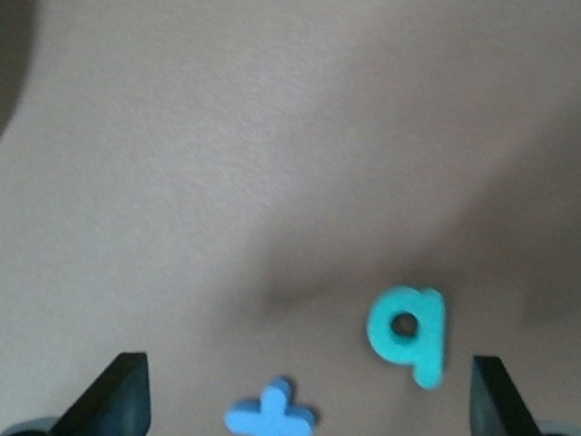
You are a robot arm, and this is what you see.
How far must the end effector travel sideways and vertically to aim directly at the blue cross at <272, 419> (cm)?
Left by 1.6 cm, down by 3.0 cm
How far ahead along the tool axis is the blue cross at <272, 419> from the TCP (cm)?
Approximately 2.4 cm
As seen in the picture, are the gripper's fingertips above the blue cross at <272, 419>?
Yes
